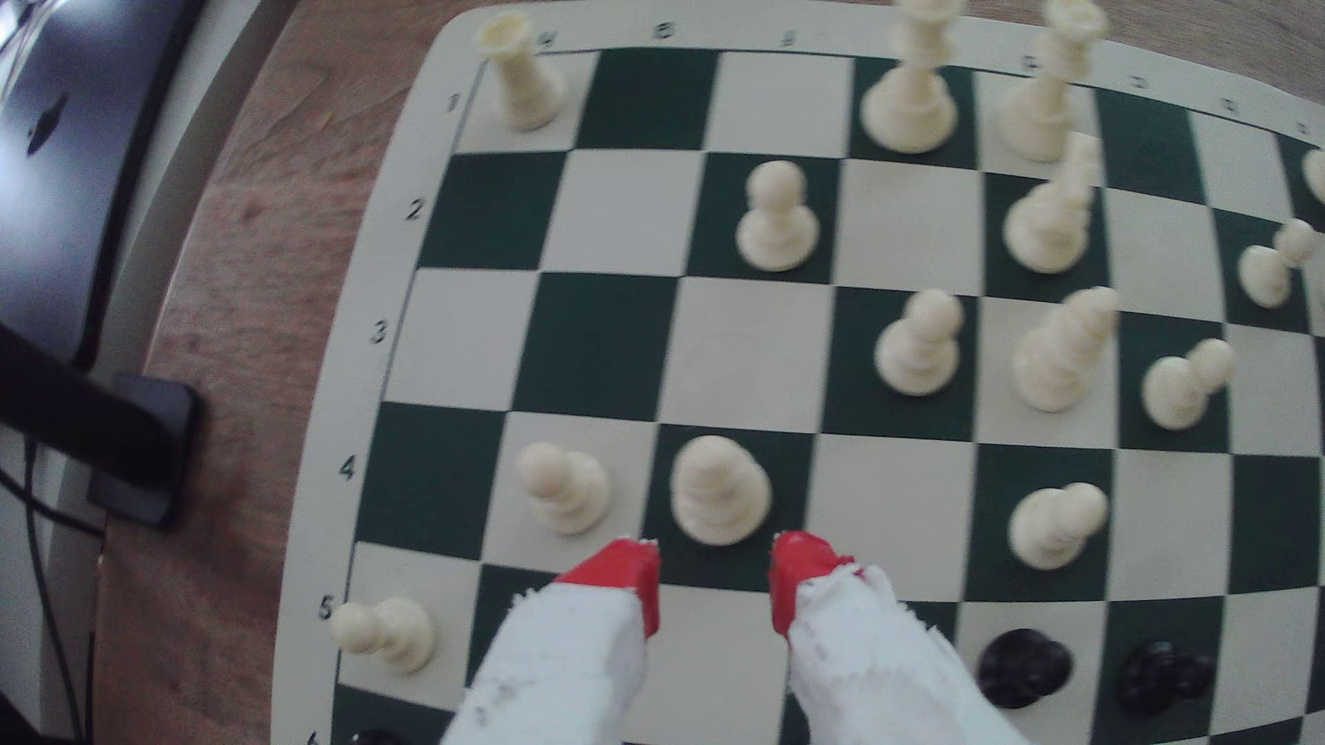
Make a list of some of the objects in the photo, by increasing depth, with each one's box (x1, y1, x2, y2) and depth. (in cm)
1. black chess piece: [1119, 642, 1215, 717]; 15.8 cm
2. black chess piece: [976, 628, 1072, 709]; 16.1 cm
3. white chess piece: [1009, 482, 1108, 570]; 17.0 cm
4. white chess piece: [671, 435, 772, 546]; 17.4 cm
5. white chess piece: [1141, 339, 1235, 430]; 17.6 cm
6. white chess piece: [1012, 286, 1118, 412]; 18.0 cm
7. white chess piece: [1237, 219, 1318, 309]; 18.2 cm
8. white chess piece: [329, 597, 436, 675]; 18.3 cm
9. white chess piece: [517, 442, 610, 535]; 18.5 cm
10. white chess piece: [874, 288, 963, 396]; 18.6 cm
11. white chess piece: [1003, 132, 1100, 274]; 18.8 cm
12. white chess piece: [736, 161, 818, 272]; 20.0 cm
13. white chess piece: [997, 0, 1110, 162]; 20.0 cm
14. white chess piece: [861, 0, 965, 153]; 20.3 cm
15. black monitor stand: [0, 325, 202, 526]; 20.4 cm
16. green and white chessboard: [272, 0, 1325, 745]; 20.8 cm
17. white chess piece: [475, 11, 567, 131]; 22.0 cm

